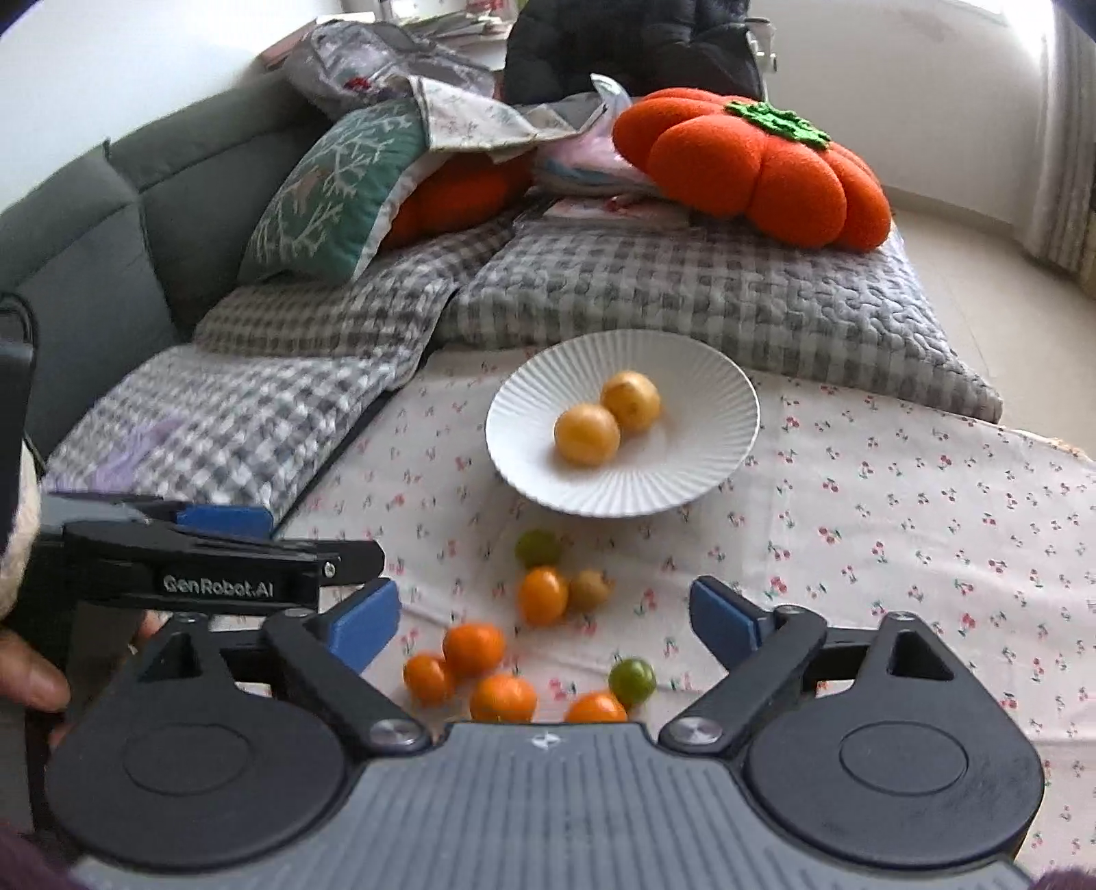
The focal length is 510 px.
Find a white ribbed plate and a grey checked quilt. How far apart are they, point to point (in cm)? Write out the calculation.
White ribbed plate: at (705, 430), depth ≈ 37.7 cm
Grey checked quilt: at (827, 316), depth ≈ 40.7 cm
Difference in the image plane ≈ 17.8 cm
Depth difference = 40.7 - 37.7 = 3.0 cm
Straight-line distance = √(difference in the image plane² + depth difference²) = √(17.8² + 3.0²) = 18.1 cm
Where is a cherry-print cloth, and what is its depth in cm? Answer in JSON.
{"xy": [862, 505], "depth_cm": 33.0}
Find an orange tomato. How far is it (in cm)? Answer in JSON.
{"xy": [500, 700], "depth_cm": 25.3}
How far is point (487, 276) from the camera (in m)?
0.539
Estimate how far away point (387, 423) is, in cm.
48.8
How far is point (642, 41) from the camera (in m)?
0.828
